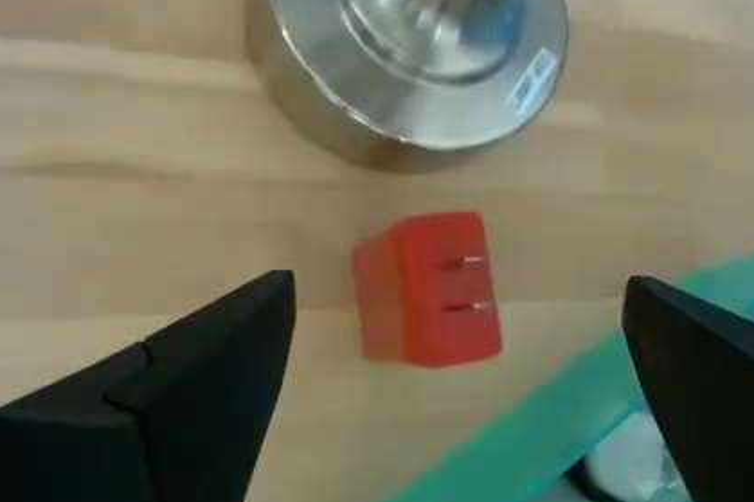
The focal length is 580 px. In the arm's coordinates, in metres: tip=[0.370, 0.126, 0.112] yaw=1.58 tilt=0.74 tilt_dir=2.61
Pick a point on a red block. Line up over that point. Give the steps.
Red block: at (423, 279)
Going straight down, the gripper lands at: (296, 326)
Offset right in the image ~ 0.023 m
Offset up in the image ~ 0.012 m
Image right, in the arm's axes = (cos(yaw), sin(yaw)) = (cos(1.58), sin(1.58)) = (-0.009, 1.000)
Image up, in the arm's axes = (-sin(yaw), cos(yaw)) = (-1.000, -0.009)
Move = offset right * image right + offset up * image up = 0.023 * (-0.009, 1.000) + 0.012 * (-1.000, -0.009) = (-0.012, 0.023) m
New position = tip + move = (0.370, 0.126) + (-0.012, 0.023) = (0.358, 0.149) m
Distance to move = sqrt((-0.012)**2 + 0.023**2) = 0.026 m
Lined up before moving (within 0.02 m)? 0.026 >= 0.02, so no
